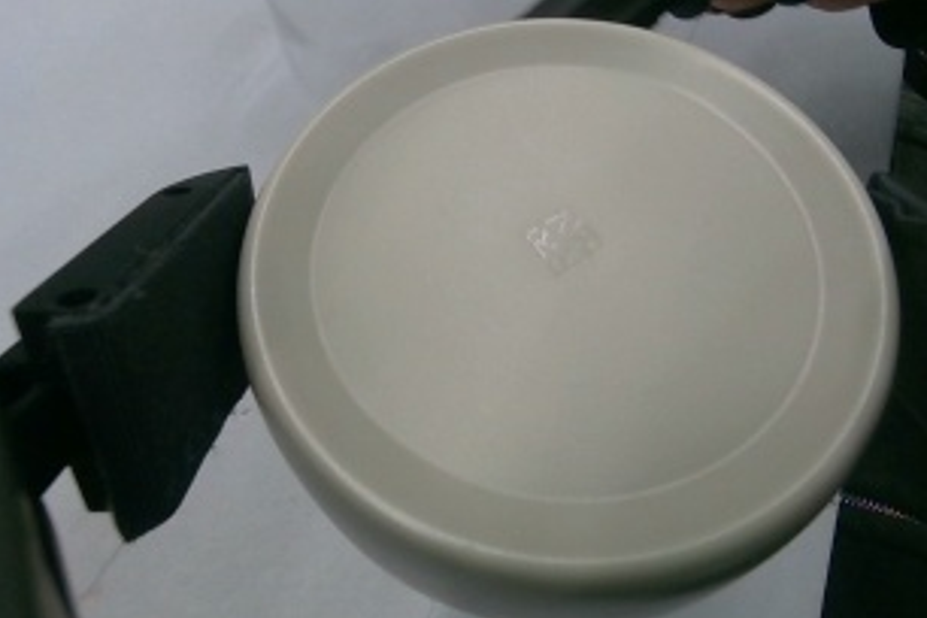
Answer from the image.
**Question:** Find the true width of the lid at 571,310. [centimetres] Leave out the unit.
**Answer:** 7.4

**Question:** Tell me the distance from the viewpoint to the lid at 571,310. [centimetres] Leave out the unit.
**Answer:** 7.7

